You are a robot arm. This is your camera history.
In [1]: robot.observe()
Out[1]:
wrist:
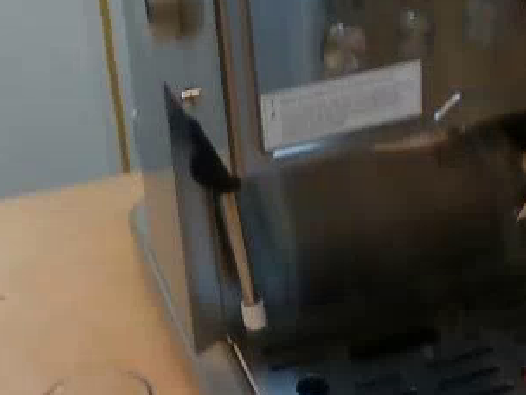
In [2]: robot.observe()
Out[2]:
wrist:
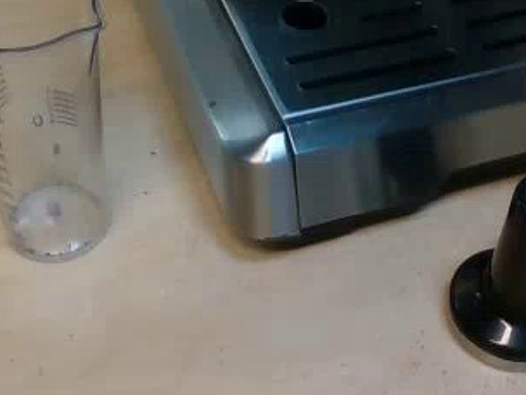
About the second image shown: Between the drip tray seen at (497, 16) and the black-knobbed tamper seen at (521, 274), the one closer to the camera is the black-knobbed tamper.
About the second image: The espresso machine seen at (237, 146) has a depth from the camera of 0.383 metres.
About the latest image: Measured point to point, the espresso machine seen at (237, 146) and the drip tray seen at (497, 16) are 0.129 metres apart.
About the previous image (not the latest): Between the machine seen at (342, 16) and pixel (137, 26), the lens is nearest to the machine seen at (342, 16).
